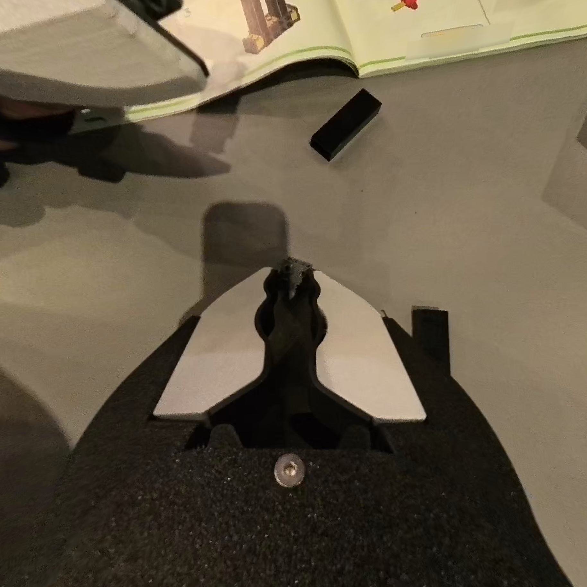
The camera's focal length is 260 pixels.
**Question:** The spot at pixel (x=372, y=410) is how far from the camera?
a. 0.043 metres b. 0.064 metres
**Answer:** b

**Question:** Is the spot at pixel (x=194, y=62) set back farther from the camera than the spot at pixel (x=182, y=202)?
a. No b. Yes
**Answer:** a

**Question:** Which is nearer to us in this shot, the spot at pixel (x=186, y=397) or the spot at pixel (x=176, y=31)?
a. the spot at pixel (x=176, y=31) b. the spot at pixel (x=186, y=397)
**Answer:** b

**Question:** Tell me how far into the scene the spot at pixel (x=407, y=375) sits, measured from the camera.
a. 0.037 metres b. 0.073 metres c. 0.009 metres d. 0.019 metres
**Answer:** b

